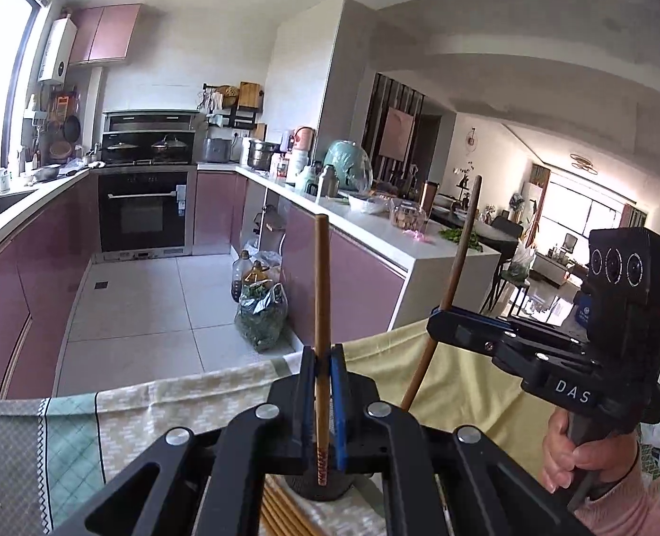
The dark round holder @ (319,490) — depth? ~0.8 ft
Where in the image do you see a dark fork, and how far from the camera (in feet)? dark fork not visible
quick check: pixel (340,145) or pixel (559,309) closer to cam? pixel (340,145)
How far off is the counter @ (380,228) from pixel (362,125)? ~9.1 ft
